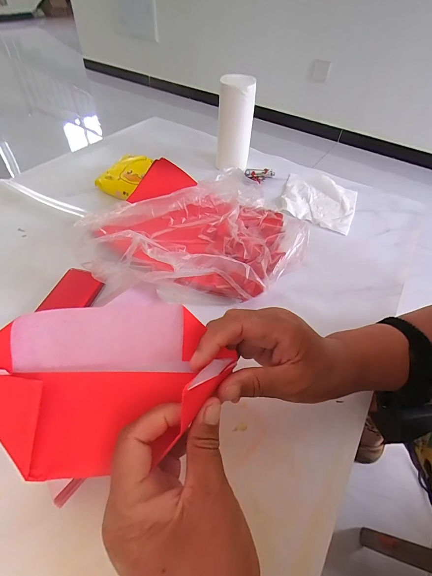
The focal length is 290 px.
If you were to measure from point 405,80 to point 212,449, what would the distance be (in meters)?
0.839

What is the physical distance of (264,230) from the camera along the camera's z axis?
17.71 inches

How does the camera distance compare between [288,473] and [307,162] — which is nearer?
[288,473]

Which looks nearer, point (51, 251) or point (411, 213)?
point (51, 251)

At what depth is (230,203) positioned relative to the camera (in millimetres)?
400

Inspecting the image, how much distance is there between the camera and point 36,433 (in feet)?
0.589

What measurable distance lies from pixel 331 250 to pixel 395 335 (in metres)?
0.218

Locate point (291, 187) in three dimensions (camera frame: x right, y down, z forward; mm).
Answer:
(138, -184, 538)

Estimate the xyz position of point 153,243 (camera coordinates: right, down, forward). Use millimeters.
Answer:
(-75, -54, 351)

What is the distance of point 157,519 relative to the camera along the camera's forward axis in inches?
5.89

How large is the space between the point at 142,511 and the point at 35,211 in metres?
0.489

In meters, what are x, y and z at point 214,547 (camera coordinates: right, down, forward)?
(-0.001, 0.128, 0.144)

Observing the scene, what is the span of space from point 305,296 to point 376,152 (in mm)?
1016

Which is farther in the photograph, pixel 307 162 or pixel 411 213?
pixel 307 162

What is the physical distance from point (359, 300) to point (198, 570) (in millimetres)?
348

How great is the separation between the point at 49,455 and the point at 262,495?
181 mm

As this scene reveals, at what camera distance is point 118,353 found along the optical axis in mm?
201

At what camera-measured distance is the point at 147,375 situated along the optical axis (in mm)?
198

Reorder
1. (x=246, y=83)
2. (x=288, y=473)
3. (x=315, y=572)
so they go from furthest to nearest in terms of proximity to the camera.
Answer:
(x=246, y=83), (x=288, y=473), (x=315, y=572)

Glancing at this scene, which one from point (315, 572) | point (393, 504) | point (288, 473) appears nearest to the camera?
point (315, 572)

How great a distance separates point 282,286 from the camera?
0.394 metres

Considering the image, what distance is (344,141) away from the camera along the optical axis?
1.138 m

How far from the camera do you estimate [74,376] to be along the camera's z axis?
19.3 centimetres
